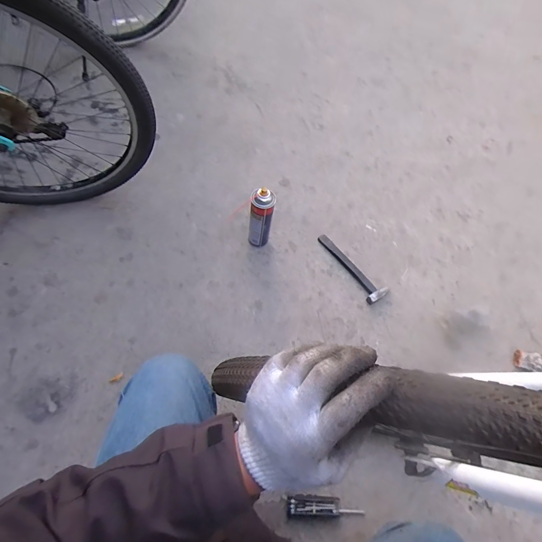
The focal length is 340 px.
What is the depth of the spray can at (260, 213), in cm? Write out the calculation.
Edges: (265, 187), (253, 246)
Physical size parallel to the image plane ≈ 17.5 cm
Size in the image = √((265 - 253)² + (246 - 187)²) = 60 px
Distance = focal length × physical size / size in the image = 340 × 17.5 / 60 = 99.2 cm
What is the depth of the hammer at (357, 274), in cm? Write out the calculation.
Edges: (317, 238), (385, 296)
Physical size parallel to the image plane ≈ 28.0 cm
Size in the image = √((385 - 317)² + (296 - 238)²) = 89 px
Distance = focal length × physical size / size in the image = 340 × 28.0 / 89 = 107.0 cm
